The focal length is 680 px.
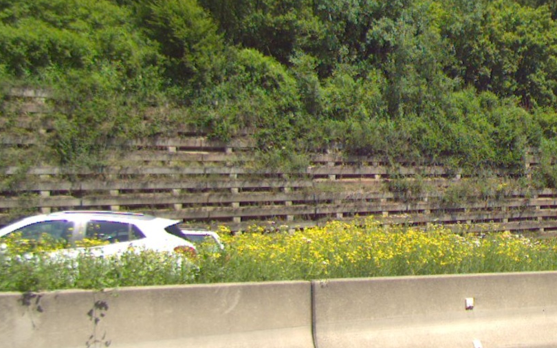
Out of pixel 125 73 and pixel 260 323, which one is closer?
pixel 260 323

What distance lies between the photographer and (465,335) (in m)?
6.52

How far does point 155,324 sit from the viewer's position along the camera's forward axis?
571cm

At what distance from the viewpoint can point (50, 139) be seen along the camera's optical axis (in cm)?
2835

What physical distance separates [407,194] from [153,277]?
2784 centimetres

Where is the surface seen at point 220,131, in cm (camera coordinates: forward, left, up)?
(3052, 239, 173)

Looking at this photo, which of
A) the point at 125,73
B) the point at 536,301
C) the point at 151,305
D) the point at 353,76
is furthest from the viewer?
the point at 353,76

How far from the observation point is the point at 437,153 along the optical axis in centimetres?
3426

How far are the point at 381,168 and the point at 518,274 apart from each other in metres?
26.1

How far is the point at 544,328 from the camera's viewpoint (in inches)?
274

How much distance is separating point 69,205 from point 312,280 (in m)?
23.0

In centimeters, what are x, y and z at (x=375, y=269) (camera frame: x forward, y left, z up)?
(707, -103, -97)

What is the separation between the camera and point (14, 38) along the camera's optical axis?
28.9 meters

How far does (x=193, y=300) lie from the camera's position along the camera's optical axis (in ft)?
19.2

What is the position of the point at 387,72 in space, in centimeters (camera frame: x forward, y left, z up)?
(4067, -659, 590)

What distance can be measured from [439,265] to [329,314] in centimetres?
177

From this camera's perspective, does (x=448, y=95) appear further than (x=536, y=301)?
Yes

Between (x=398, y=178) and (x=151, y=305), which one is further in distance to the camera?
(x=398, y=178)

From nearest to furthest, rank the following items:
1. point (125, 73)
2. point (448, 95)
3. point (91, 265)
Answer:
1. point (91, 265)
2. point (125, 73)
3. point (448, 95)

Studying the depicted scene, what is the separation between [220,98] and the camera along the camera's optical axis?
30.9m

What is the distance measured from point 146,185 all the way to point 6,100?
5742mm

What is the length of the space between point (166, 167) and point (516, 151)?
1868 centimetres

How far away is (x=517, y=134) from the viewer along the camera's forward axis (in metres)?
36.2
